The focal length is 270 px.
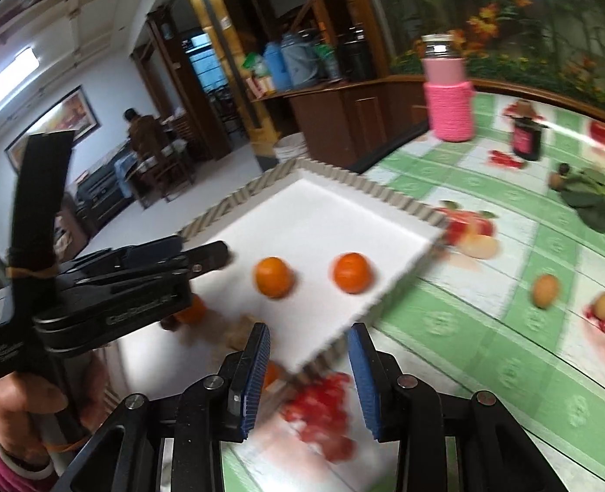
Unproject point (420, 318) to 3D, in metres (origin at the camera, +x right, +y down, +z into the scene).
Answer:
(0.089, 0.054, 0.183)

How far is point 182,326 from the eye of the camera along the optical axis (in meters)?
0.237

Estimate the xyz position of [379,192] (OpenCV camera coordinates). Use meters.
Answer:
(0.077, -0.054, 0.259)

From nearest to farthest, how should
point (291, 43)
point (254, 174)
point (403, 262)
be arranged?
point (403, 262) < point (291, 43) < point (254, 174)

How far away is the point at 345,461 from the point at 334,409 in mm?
38

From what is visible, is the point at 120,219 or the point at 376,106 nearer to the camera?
the point at 376,106

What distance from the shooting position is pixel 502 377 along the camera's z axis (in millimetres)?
125

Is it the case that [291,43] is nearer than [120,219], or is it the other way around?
[291,43]

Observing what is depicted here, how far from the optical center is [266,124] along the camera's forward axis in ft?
6.466

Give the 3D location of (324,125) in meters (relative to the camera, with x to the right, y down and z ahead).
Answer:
(0.125, -0.712, 1.475)

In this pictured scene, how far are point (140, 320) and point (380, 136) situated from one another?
152.5 centimetres

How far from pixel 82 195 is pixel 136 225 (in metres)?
1.880

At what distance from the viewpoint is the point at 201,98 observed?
305.6cm

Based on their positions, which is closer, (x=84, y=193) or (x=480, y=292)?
(x=480, y=292)

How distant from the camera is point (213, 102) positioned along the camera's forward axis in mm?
3698

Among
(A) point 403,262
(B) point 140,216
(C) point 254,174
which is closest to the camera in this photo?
(A) point 403,262

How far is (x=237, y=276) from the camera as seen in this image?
0.876 feet

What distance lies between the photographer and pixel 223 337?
8.50 inches

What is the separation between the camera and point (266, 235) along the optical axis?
299 mm

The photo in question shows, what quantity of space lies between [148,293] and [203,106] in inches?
149.28

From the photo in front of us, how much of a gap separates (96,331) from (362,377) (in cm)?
11.0

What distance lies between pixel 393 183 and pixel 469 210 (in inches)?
4.29

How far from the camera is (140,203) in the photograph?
3082 millimetres
